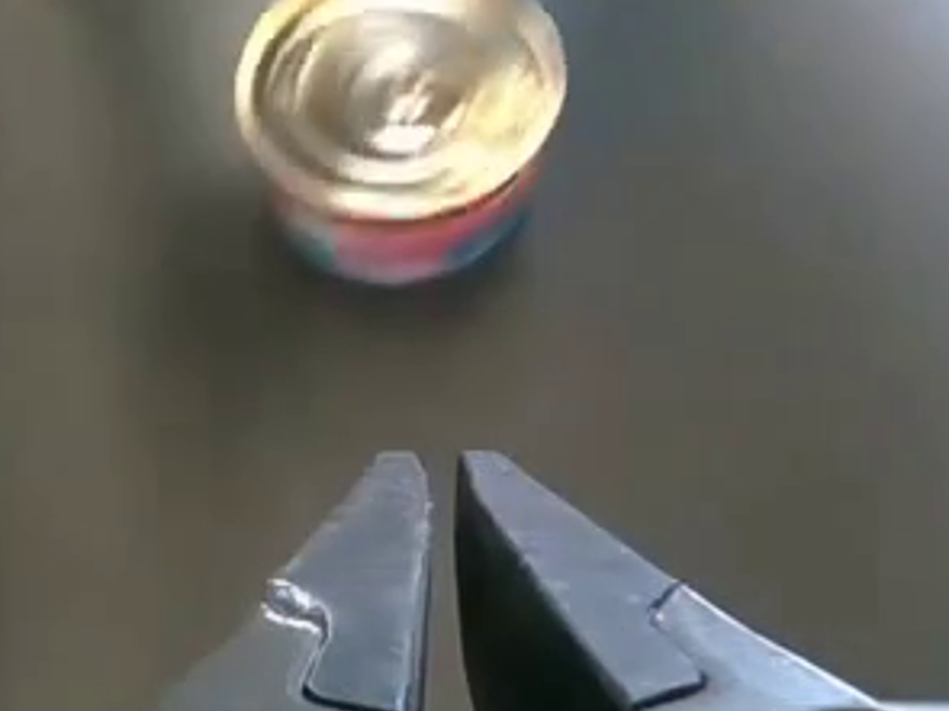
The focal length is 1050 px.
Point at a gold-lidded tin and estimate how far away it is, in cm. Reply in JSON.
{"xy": [403, 56], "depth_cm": 28.4}
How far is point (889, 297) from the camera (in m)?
0.296
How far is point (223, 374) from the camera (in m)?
0.293
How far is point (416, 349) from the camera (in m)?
0.295
